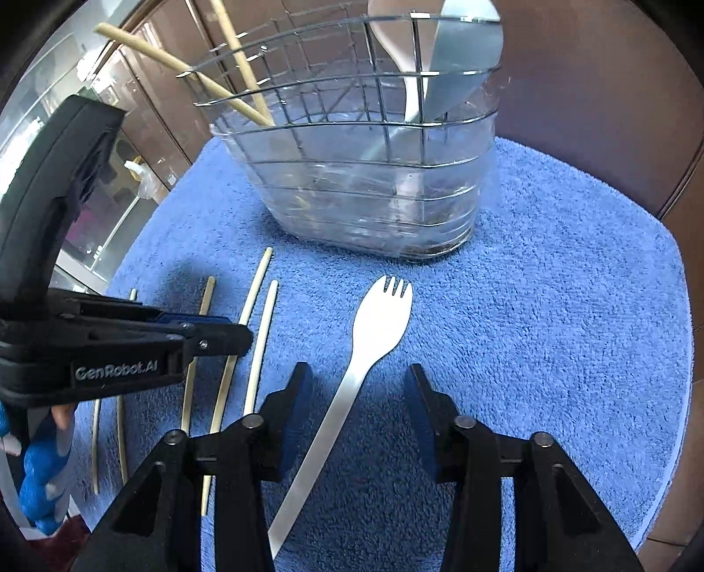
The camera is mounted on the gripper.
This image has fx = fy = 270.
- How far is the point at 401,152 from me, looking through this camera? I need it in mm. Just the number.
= 91
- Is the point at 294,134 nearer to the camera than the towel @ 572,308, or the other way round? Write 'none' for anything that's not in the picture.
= point at 294,134
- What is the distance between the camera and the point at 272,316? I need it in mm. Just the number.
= 163
